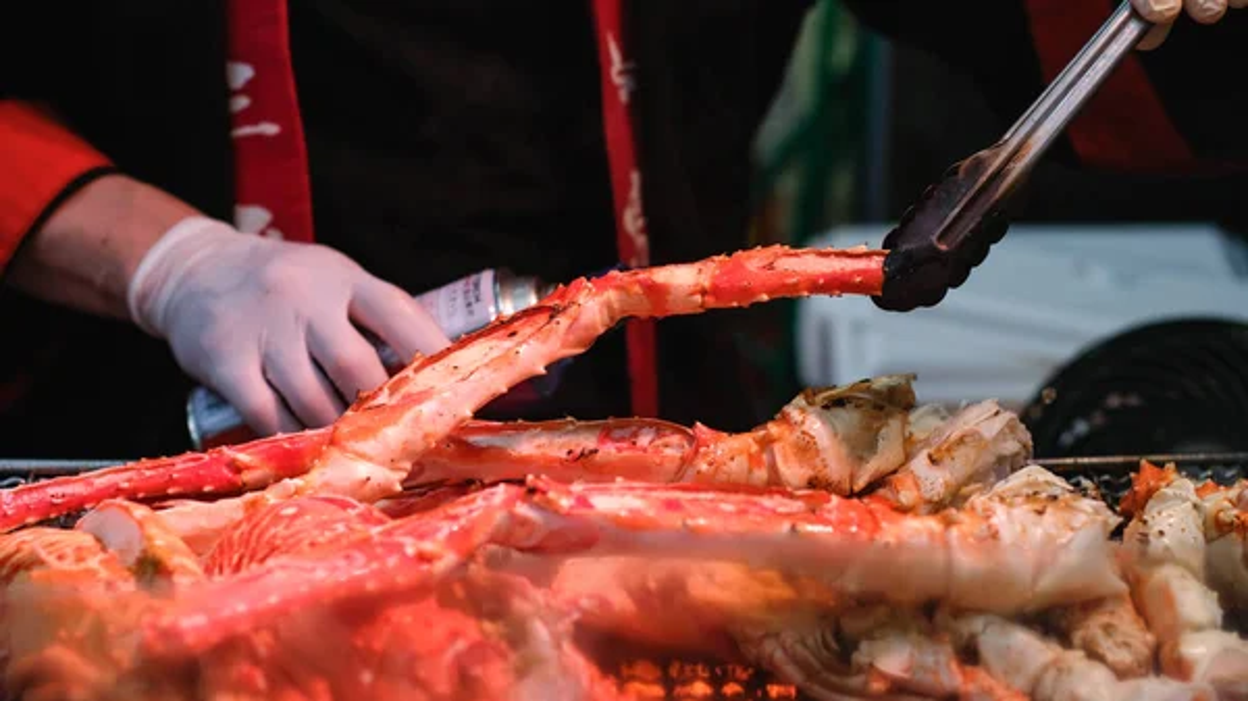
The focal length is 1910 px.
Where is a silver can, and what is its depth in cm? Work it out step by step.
Position in the image: (442, 306)
Edges: (192, 431), (554, 286)
Span in pixels = sqrt((554 - 192)**2 + (431 - 286)**2) = 390 px
Real span ~ 20.2 cm
Depth = focal length * real span / span in pixels = 1910 * 20.2 / 390 = 98.9 cm
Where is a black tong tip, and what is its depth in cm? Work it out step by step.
Position in the image: (937, 244)
Edges: (889, 310), (978, 165)
Span in pixels = sqrt((978 - 889)**2 + (310 - 165)**2) = 170 px
Real span ~ 7.4 cm
Depth = focal length * real span / span in pixels = 1910 * 7.4 / 170 = 83.1 cm
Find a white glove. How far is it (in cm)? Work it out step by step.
Position in the image: (273, 321)
Edges: (132, 279), (444, 346)
Span in pixels = sqrt((444 - 132)**2 + (346 - 279)**2) = 319 px
Real span ~ 17.0 cm
Depth = focal length * real span / span in pixels = 1910 * 17.0 / 319 = 101.8 cm
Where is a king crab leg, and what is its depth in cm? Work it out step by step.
Position in the image: (695, 529)
Edges: (146, 629), (1111, 529)
Span in pixels = sqrt((1111 - 146)**2 + (629 - 529)**2) = 970 px
Real span ~ 37.5 cm
Depth = focal length * real span / span in pixels = 1910 * 37.5 / 970 = 73.8 cm
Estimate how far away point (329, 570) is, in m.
0.697
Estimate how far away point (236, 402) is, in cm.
101.3
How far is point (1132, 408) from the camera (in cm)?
101.7
